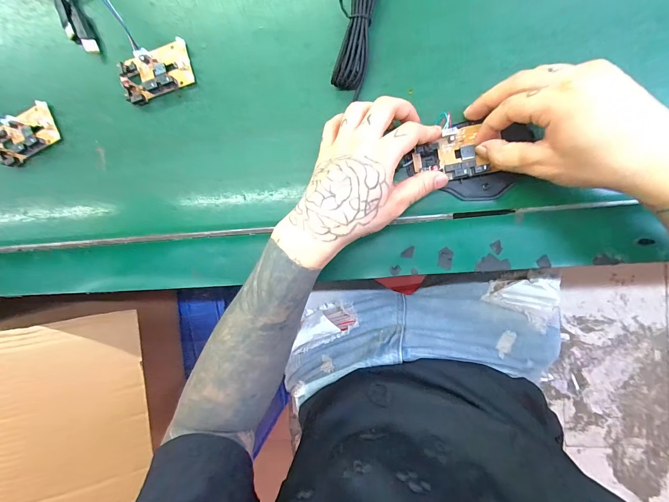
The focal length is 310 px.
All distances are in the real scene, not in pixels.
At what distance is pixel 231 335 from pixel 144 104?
26.1 centimetres

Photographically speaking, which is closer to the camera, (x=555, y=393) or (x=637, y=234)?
(x=637, y=234)

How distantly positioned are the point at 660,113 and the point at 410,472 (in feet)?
0.991

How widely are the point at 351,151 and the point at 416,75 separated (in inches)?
4.70

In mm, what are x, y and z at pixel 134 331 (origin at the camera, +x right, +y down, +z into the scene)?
(-281, 113, 435)

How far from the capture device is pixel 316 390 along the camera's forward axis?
1.444 feet

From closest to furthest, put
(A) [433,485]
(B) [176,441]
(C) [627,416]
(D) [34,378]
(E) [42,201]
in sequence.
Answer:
(A) [433,485] < (B) [176,441] < (E) [42,201] < (D) [34,378] < (C) [627,416]

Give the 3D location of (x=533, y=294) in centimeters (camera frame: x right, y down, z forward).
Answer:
(27.1, 6.0, 42.3)

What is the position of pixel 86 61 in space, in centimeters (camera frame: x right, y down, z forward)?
(-27.2, -20.8, 33.9)

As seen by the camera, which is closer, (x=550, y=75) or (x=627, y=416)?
(x=550, y=75)

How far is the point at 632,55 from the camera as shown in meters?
0.269

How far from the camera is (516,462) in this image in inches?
8.77

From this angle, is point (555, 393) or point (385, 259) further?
point (555, 393)

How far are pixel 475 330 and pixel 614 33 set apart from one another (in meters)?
0.337

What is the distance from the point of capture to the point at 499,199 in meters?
0.285

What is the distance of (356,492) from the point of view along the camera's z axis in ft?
0.734

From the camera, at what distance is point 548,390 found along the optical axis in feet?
3.256

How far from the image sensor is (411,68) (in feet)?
0.959

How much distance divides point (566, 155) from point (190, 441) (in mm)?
362

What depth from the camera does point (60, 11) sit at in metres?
0.335

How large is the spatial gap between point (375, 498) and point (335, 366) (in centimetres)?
21.9

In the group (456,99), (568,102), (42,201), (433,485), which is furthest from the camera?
(42,201)

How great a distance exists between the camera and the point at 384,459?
0.254 m
